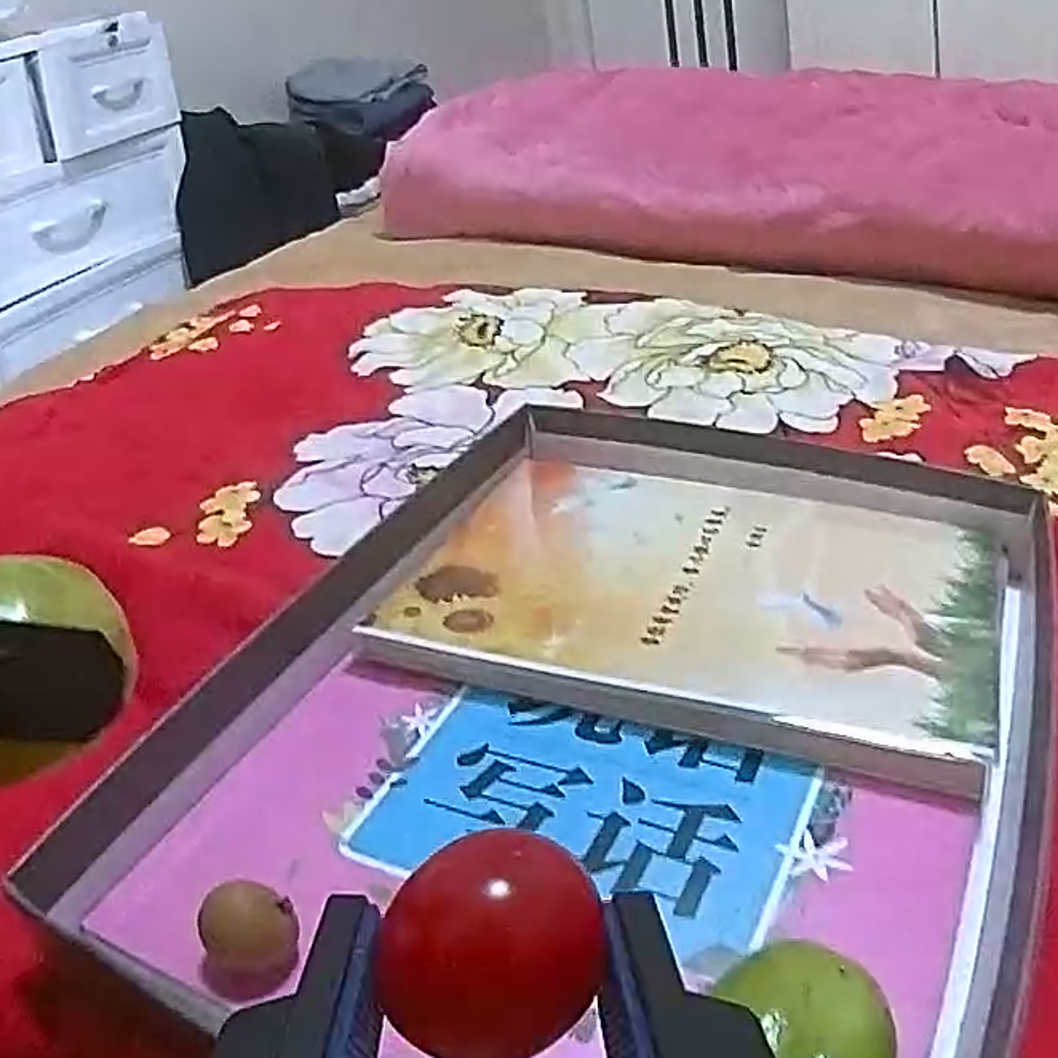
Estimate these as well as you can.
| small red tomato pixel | column 489, row 967 |
